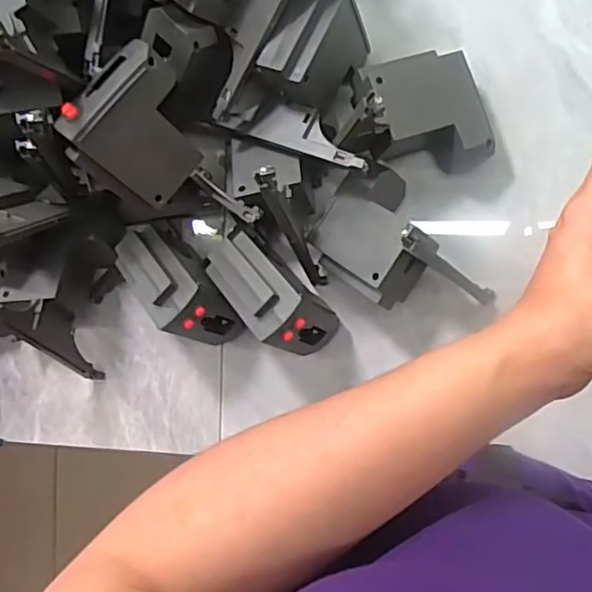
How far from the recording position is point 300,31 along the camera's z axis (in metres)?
0.39

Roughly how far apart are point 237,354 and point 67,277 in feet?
0.46

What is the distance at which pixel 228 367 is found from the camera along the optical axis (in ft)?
1.62

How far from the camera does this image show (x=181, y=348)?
498 mm

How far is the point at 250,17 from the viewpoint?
39.0cm

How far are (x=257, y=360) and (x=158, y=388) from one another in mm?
86

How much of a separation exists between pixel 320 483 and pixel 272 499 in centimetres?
2.0

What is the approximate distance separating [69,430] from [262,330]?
0.22 meters

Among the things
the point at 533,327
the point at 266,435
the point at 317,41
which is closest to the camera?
the point at 533,327

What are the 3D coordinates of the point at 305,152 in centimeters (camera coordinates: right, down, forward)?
(0.7, -9.5, 40.4)

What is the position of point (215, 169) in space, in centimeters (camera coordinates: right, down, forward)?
(-6.4, -10.0, 48.8)

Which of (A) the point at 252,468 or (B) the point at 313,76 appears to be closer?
(A) the point at 252,468

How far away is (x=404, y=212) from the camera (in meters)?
0.46

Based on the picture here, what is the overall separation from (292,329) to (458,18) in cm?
26.2

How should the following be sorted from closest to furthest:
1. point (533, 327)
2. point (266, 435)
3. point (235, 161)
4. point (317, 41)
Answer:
point (533, 327) → point (266, 435) → point (317, 41) → point (235, 161)

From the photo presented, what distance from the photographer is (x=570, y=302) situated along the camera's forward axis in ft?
0.78

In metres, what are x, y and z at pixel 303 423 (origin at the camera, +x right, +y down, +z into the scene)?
(0.004, 0.054, 0.264)

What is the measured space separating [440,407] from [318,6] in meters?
0.27

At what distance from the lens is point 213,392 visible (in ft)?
1.63

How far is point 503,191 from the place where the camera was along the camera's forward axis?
1.459 ft

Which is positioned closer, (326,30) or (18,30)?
(18,30)

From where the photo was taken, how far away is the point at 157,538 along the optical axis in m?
0.26
